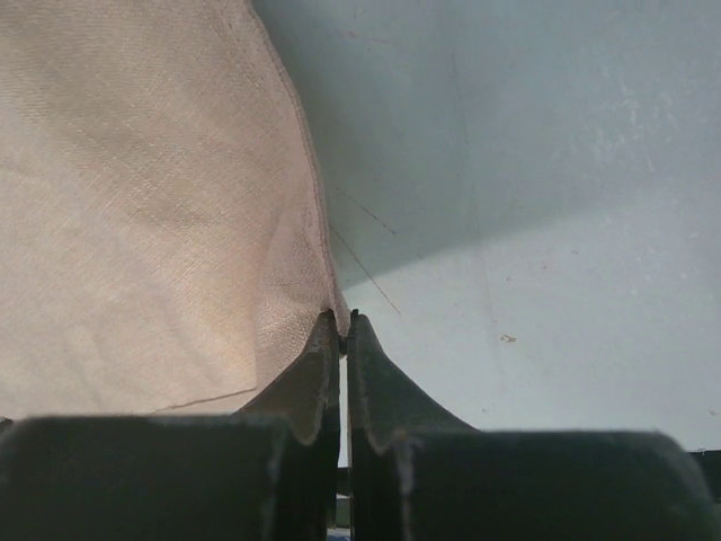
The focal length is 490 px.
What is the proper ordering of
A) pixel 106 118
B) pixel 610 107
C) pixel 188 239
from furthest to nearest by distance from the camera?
1. pixel 188 239
2. pixel 106 118
3. pixel 610 107

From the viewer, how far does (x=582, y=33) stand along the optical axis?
0.094 m

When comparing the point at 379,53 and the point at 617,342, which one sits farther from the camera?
the point at 617,342

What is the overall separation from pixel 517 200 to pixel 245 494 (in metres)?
0.109

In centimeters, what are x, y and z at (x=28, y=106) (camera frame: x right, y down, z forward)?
(-10.5, -5.2, 15.0)

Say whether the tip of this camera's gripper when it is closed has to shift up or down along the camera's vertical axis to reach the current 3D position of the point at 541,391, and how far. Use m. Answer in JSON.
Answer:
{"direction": "down", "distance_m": 0.025}

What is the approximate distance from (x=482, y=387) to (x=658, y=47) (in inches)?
4.79

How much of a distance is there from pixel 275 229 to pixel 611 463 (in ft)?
0.440

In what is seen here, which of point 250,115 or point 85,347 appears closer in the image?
point 250,115

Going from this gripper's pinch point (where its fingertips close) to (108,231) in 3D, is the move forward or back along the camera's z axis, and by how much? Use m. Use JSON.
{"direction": "forward", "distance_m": 0.032}

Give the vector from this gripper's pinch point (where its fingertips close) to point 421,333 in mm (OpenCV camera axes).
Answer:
(26, 5, 19)

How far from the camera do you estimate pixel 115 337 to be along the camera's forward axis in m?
0.244

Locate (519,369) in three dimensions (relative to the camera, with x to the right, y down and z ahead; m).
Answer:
(0.054, 0.033, 0.165)

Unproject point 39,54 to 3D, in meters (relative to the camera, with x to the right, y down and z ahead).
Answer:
(-0.092, -0.062, 0.136)

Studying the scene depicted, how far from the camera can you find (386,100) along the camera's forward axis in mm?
116

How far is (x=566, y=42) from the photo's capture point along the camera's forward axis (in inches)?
3.79

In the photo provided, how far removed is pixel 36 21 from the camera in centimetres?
12.9

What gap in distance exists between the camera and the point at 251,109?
0.422ft

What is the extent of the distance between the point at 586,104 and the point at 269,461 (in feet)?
0.330

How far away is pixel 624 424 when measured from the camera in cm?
16.7

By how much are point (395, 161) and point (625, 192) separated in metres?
0.055

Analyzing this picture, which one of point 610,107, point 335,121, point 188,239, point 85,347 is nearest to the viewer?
point 610,107

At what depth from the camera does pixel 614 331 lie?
141 mm

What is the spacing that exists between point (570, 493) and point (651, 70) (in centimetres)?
9.4

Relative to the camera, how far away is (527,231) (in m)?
0.128

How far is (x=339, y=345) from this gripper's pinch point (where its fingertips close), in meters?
0.029

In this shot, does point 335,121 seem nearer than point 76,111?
Yes
